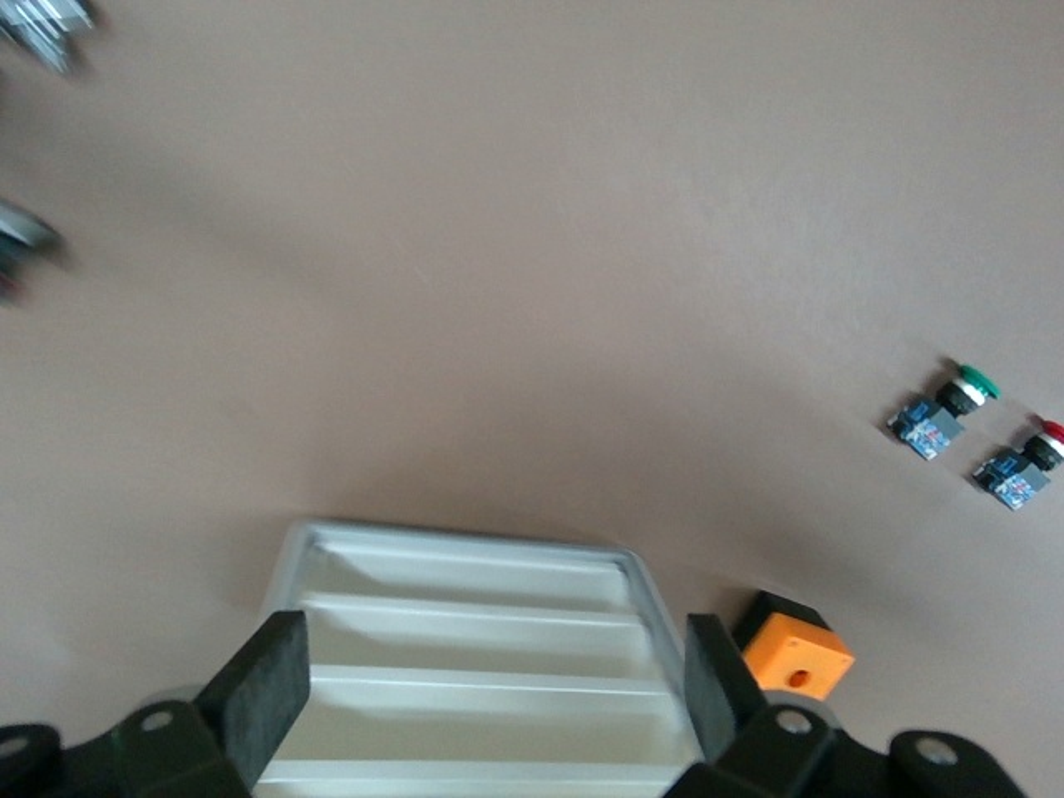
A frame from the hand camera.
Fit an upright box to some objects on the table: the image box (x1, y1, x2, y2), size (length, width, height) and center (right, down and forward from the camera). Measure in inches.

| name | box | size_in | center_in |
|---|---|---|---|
| dark cylindrical part | [934, 382, 979, 417] | [0.9, 0.8, 1.0] | [13.7, 0.0, 20.9] |

